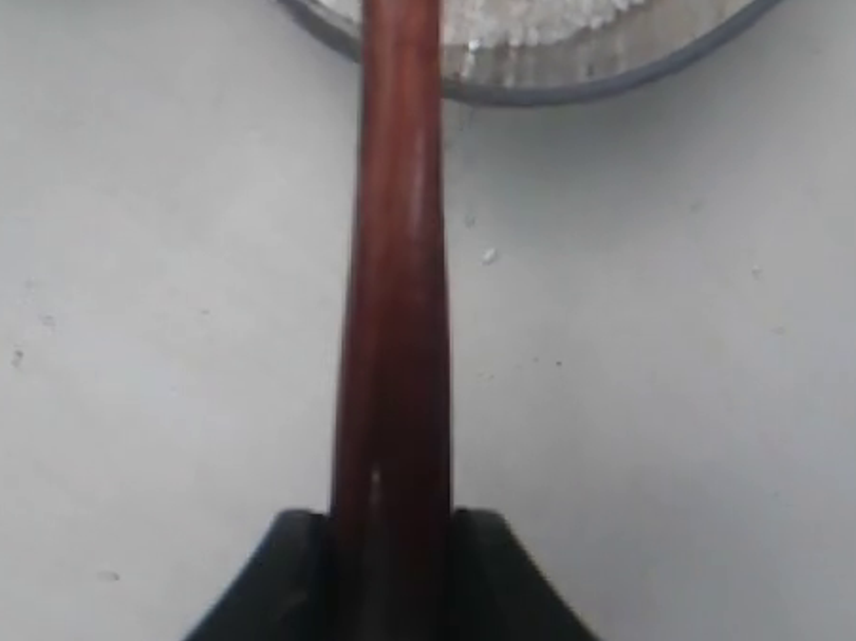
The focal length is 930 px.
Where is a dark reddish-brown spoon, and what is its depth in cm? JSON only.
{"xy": [391, 429], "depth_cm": 10.7}
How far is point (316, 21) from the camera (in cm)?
13.5
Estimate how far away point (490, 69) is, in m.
0.157
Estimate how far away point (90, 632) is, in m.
0.244
